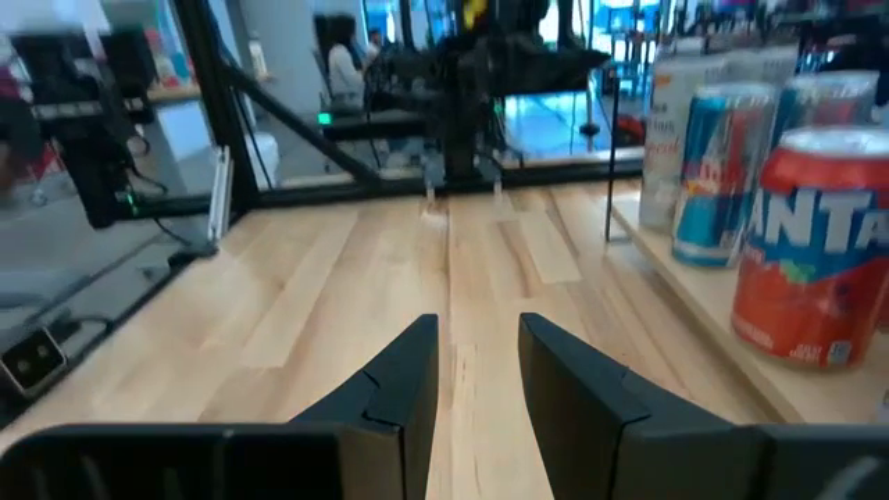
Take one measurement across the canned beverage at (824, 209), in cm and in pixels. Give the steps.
True size ≈ 12.7 cm
Opposite edges: (799, 360), (838, 127)
Size in pixels = √((838 - 799)² + (360 - 127)²) = 236 px
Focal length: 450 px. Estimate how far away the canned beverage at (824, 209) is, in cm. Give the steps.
Distance from the camera = focal length × true size / size in pixels = 450 × 12.7 / 236 = 24.2 cm
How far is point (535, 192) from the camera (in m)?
0.712
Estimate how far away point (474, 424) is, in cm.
29.9
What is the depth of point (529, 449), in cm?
27.7
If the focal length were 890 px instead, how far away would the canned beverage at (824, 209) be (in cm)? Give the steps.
Distance from the camera = focal length × true size / size in pixels = 890 × 12.7 / 236 = 47.9 cm
